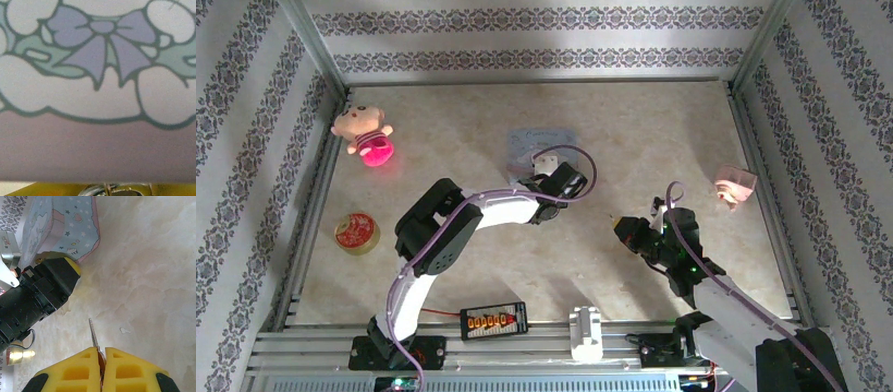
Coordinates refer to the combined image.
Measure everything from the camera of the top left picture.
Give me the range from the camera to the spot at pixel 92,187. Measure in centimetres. 7.0 cm
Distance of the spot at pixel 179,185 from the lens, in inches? 2.8 in
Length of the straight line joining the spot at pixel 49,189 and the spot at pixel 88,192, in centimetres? 1.4 cm
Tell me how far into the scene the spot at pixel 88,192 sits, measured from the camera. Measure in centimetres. 7.0 cm
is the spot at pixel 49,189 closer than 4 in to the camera Yes
